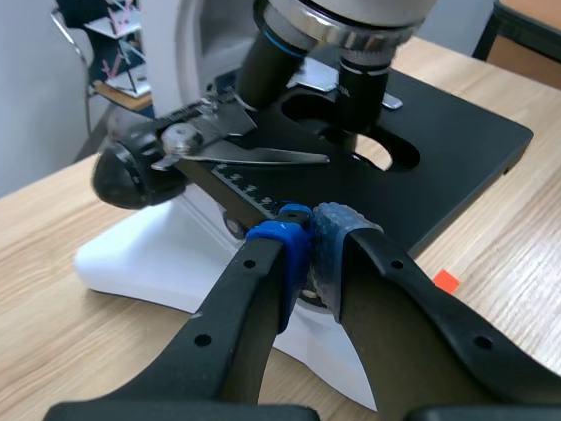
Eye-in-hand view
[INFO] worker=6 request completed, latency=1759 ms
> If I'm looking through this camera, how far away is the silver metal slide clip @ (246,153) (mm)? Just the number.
180
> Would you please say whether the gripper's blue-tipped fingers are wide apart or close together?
The gripper's fingers are close together.
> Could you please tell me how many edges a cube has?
12 edges
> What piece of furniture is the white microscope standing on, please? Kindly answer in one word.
Table
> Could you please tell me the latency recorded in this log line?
1759 ms
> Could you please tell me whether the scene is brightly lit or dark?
The scene is brightly lit.
